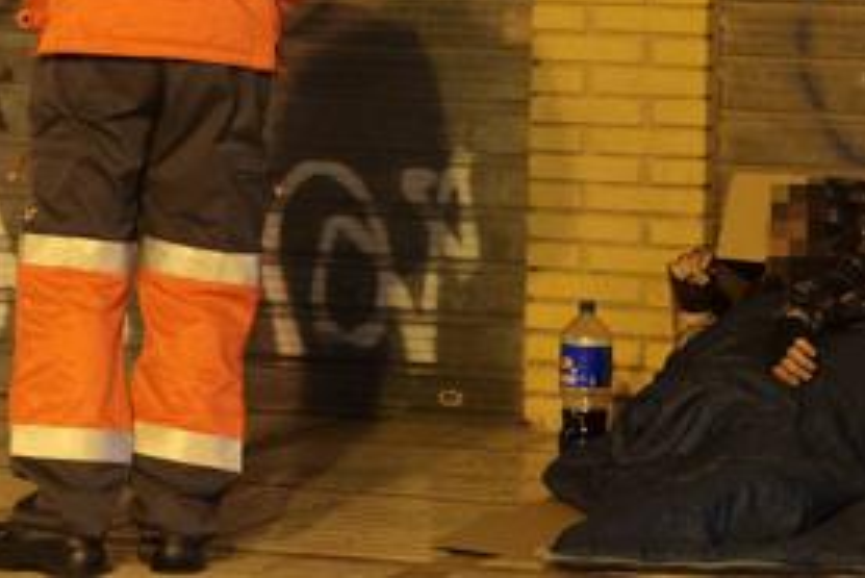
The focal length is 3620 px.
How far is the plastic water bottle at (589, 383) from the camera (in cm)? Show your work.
Opposite edges: (585, 299), (585, 442)
True size ≈ 36.2 cm
Size in the image = 442 − 299 = 143 px
Distance from the camera = focal length × true size / size in the image = 3620 × 36.2 / 143 = 916.4 cm
